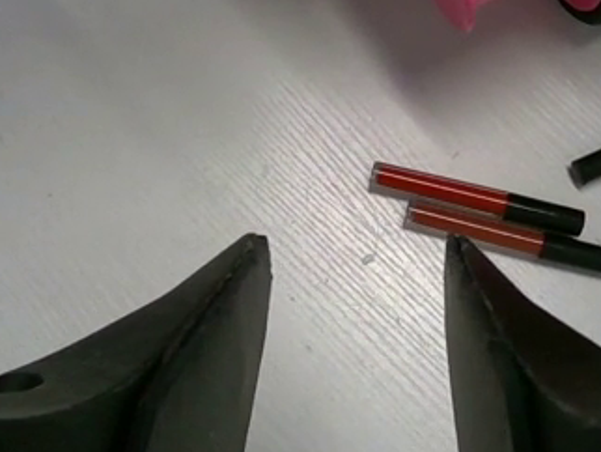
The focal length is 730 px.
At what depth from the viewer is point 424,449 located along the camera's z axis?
327 mm

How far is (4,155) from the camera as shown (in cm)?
36.1

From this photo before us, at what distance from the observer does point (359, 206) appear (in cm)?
35.1

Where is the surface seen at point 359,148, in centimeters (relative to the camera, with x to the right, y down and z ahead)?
(2.9, -3.8, 35.7)

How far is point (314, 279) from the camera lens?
344 mm

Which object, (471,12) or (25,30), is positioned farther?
(25,30)

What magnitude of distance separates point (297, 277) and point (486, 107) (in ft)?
0.42

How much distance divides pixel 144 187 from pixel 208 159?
3.2 cm

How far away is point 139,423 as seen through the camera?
0.08 metres

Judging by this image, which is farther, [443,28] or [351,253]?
[443,28]

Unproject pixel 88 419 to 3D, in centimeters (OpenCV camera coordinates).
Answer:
(-1.8, 1.6, 6.5)

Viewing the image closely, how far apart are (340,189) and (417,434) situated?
0.12m

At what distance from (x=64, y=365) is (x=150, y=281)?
0.26 m

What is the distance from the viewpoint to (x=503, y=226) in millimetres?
338

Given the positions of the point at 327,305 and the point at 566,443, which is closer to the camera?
the point at 566,443

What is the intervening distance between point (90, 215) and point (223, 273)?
0.811ft

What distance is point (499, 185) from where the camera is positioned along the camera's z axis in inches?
13.82

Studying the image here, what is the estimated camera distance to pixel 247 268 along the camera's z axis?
0.422 feet

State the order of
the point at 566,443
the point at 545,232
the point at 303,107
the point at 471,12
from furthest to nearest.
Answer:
the point at 303,107 → the point at 545,232 → the point at 471,12 → the point at 566,443

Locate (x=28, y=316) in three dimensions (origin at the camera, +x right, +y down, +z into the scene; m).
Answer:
(-0.120, 0.040, 0.345)

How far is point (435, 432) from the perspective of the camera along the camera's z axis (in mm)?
328

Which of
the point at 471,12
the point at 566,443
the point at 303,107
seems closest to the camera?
the point at 566,443

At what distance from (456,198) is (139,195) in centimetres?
15.0
